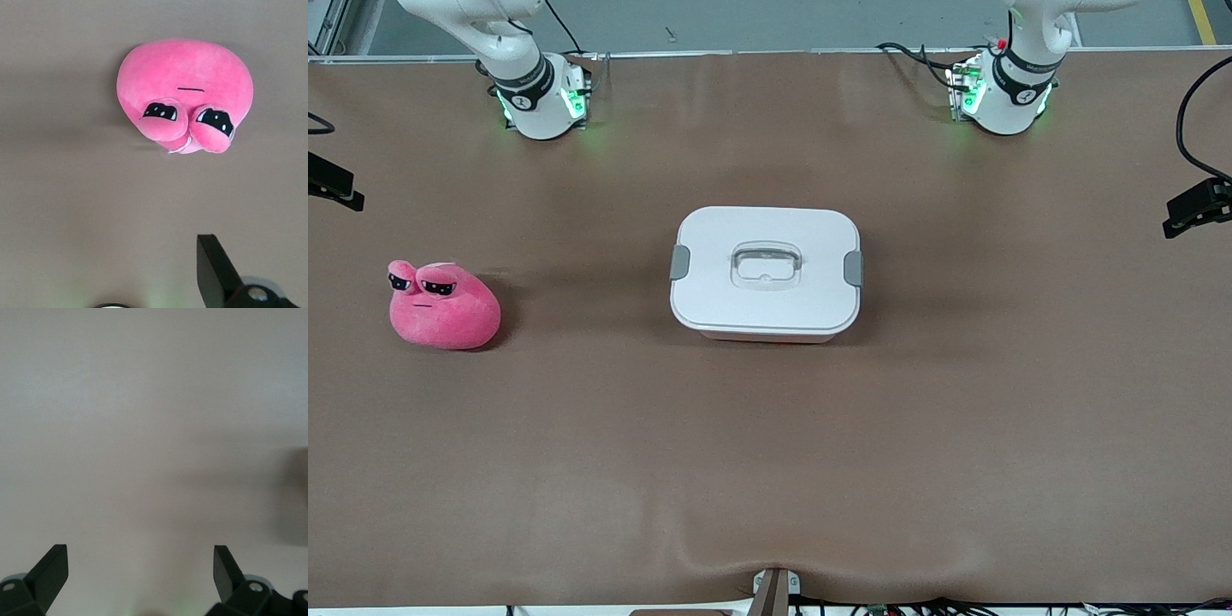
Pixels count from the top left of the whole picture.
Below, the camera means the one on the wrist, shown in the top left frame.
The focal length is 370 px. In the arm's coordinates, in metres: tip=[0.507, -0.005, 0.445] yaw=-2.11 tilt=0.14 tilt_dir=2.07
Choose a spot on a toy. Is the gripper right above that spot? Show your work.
Toy: at (186, 83)
Where the gripper would land: (121, 92)
Error right in the picture ~ 0.086 m
Error up in the picture ~ 0.019 m
Picture right, in the arm's axes = (cos(yaw), sin(yaw)) = (cos(-2.11), sin(-2.11)) = (-0.513, -0.858)
Picture up, in the arm's axes = (-sin(yaw), cos(yaw)) = (0.858, -0.513)
Move = error right * picture right + error up * picture up = 0.086 * (-0.513, -0.858) + 0.019 * (0.858, -0.513) = (-0.028, -0.084) m
New position = tip + move = (0.507, -0.005) + (-0.028, -0.084) = (0.479, -0.089) m
Distance to move = sqrt((-0.028)**2 + (-0.084)**2) = 0.089 m
Lined up (within 0.02 m)? 0.089 >= 0.02, so no
